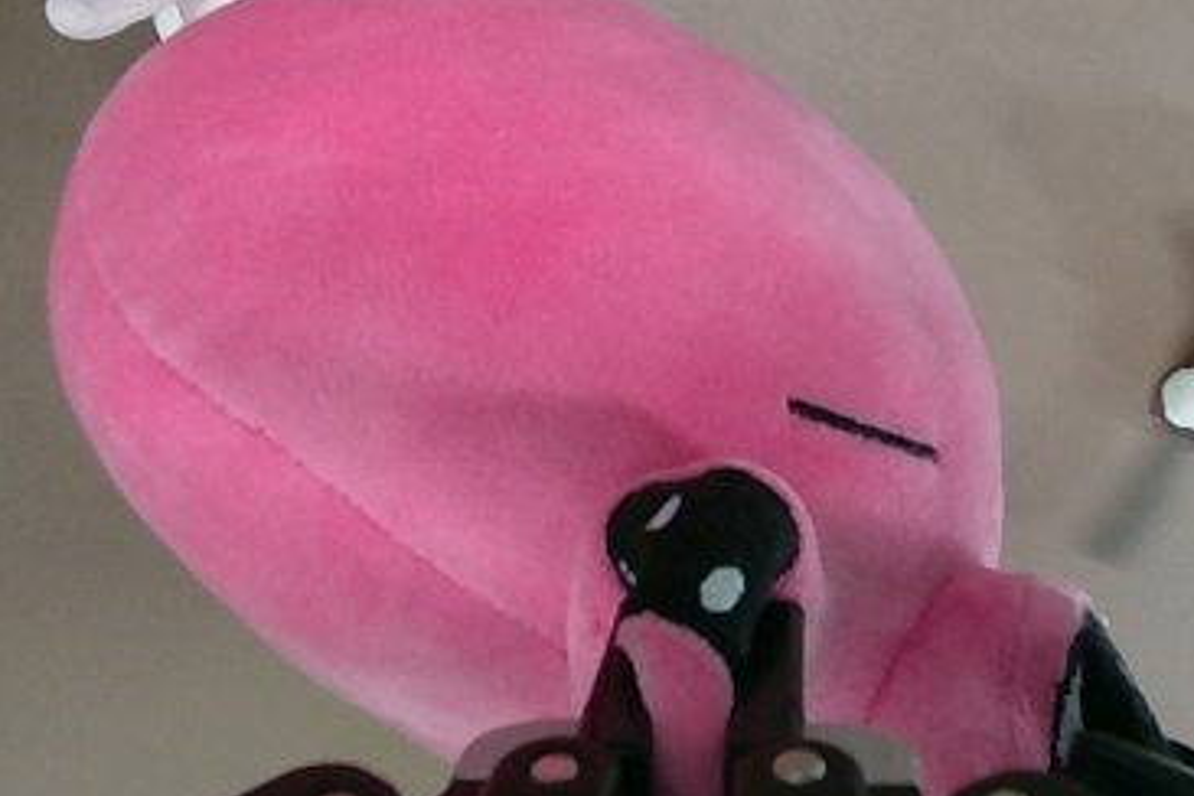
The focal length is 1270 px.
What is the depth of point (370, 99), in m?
0.19
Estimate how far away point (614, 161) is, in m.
0.19
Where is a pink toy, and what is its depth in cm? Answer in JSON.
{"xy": [455, 272], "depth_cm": 18.2}
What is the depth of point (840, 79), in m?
0.61
